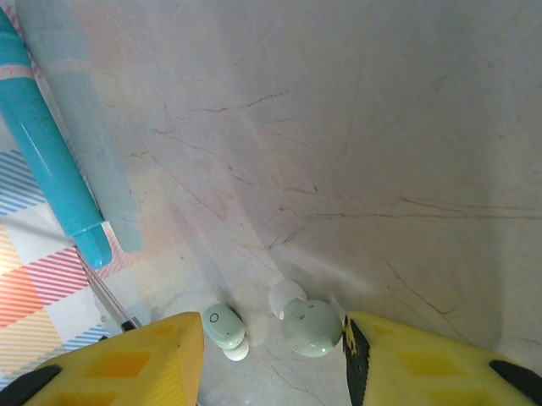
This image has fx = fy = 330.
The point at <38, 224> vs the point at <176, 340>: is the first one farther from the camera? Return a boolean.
True

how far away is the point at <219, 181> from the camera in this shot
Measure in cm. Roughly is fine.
12

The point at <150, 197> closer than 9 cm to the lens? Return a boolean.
False

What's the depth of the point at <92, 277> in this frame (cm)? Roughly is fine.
52

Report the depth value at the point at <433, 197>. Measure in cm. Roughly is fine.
6

